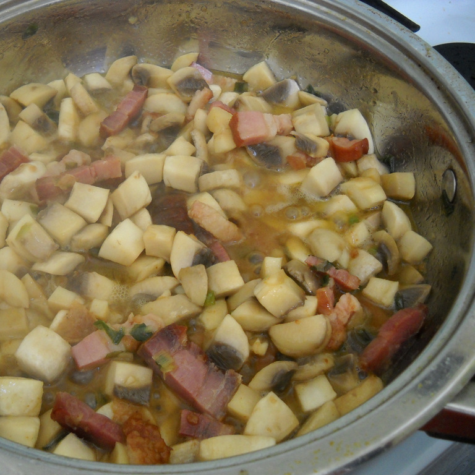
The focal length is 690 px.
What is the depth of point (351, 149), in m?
0.361
